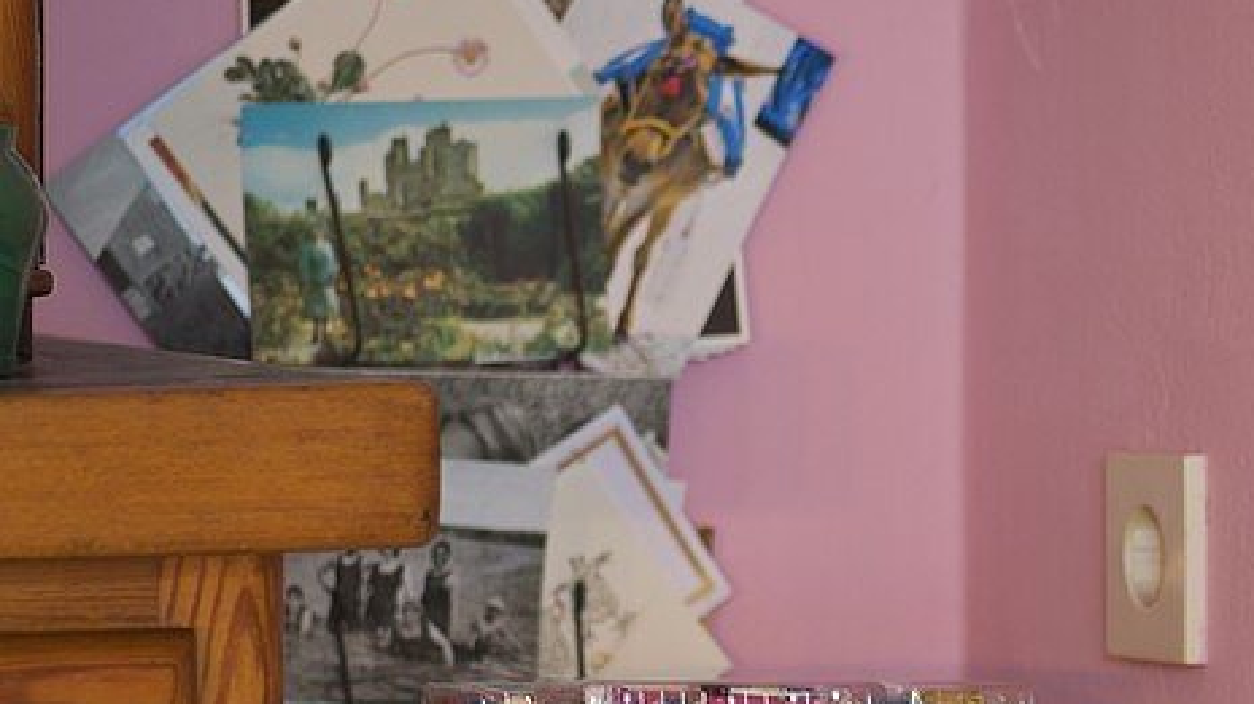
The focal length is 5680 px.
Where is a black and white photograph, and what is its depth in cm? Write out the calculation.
Location: (411, 613)
Endpoints: (287, 646), (538, 578)
Apparent size = √((538 − 287)² + (646 − 578)²) = 260 px
Physical size ≈ 10.7 cm
Depth = focal length × physical size / apparent size = 5680 × 10.7 / 260 = 233.8 cm
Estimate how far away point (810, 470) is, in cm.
238.4
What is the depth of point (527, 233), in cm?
232.6
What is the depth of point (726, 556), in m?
2.373
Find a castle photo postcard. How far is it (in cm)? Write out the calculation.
Location: (422, 230)
Endpoints: (246, 236), (600, 227)
Apparent size = √((600 − 246)² + (236 − 227)²) = 354 px
Physical size ≈ 14.4 cm
Depth = focal length × physical size / apparent size = 5680 × 14.4 / 354 = 231.1 cm
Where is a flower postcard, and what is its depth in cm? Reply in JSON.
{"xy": [357, 49], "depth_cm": 230.6}
